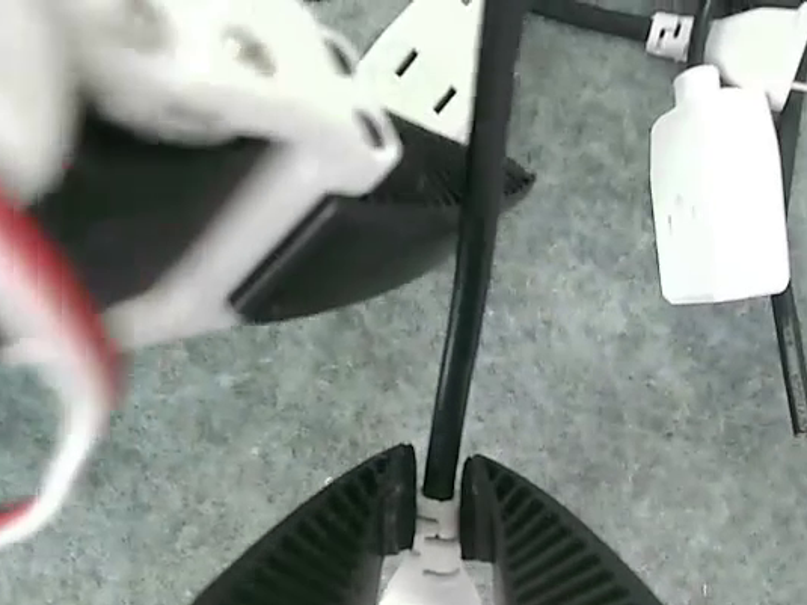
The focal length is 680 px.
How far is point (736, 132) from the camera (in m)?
0.164
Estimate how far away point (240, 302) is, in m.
0.099
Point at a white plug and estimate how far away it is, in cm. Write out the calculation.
Position in the image: (715, 154)
Opposite edges: (705, 65), (727, 301)
Apparent span = √((727 - 705)² + (301 - 65)²) = 237 px
Physical span ≈ 5.9 cm
Distance from the camera = focal length × physical span / apparent span = 680 × 5.9 / 237 = 16.9 cm
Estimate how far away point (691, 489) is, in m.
0.205
